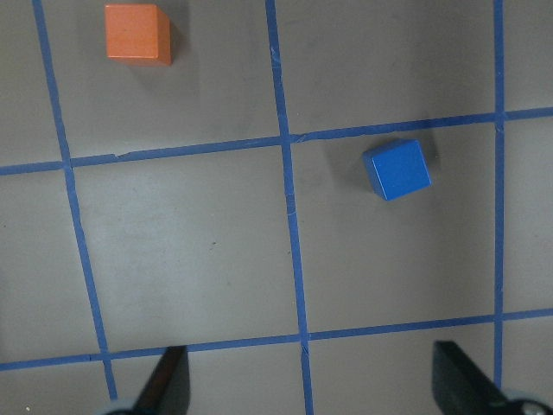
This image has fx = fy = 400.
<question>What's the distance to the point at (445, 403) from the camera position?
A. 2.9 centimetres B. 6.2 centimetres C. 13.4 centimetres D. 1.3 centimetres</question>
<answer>C</answer>
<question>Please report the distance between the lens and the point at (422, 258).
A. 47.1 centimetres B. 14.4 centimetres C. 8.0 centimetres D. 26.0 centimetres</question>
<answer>A</answer>
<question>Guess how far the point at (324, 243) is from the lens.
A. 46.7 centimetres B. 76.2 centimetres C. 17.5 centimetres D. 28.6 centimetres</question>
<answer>A</answer>
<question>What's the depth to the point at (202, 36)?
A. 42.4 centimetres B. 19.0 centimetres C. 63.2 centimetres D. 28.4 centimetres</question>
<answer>A</answer>
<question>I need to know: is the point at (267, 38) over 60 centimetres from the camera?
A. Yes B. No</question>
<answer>B</answer>
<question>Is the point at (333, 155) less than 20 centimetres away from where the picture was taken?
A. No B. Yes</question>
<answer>A</answer>
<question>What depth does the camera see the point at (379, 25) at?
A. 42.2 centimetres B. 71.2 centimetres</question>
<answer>A</answer>
